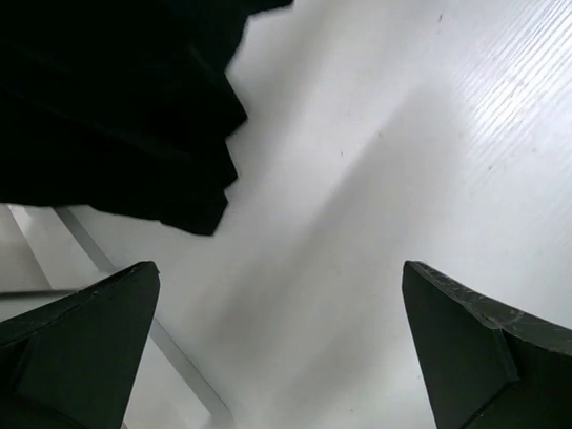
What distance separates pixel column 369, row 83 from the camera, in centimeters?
29.6 centimeters
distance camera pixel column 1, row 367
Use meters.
0.070 meters
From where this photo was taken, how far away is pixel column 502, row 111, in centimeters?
24.9 centimeters
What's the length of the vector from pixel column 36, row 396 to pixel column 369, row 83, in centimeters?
27.5 centimeters
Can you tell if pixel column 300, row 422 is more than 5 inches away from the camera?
yes
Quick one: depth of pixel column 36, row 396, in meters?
0.080 meters
